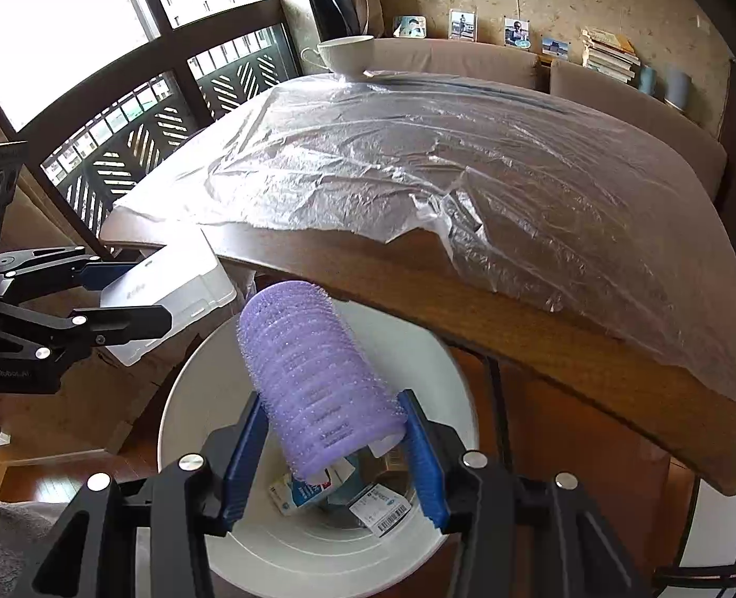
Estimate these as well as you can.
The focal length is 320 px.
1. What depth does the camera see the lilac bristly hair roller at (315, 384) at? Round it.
About 10 centimeters from the camera.
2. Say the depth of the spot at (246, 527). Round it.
I'd estimate 25 centimeters.
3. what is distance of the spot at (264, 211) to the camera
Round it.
I'd say 23 centimeters.
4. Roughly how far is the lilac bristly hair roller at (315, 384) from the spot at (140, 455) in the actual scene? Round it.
Best guess: 130 centimeters.
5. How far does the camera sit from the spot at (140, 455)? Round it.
The spot at (140, 455) sits about 91 centimeters away.
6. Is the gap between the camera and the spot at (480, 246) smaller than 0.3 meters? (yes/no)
yes
